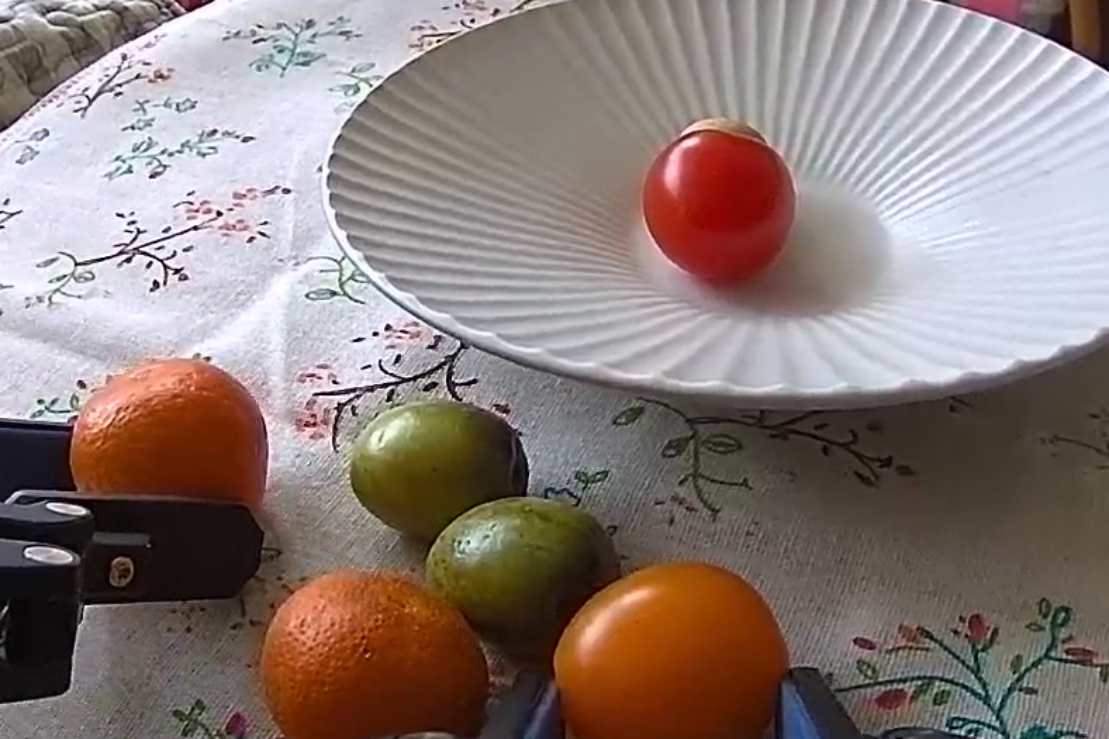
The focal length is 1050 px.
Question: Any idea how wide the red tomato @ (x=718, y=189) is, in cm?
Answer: 3.7 centimeters

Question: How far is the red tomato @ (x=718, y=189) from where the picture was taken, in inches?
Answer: 9.2 inches

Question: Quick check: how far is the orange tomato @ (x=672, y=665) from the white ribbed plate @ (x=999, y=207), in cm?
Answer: 15.9 centimeters

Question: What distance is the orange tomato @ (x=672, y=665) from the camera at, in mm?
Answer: 151 millimeters

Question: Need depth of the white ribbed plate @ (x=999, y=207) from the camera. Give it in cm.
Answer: 25.0 centimeters

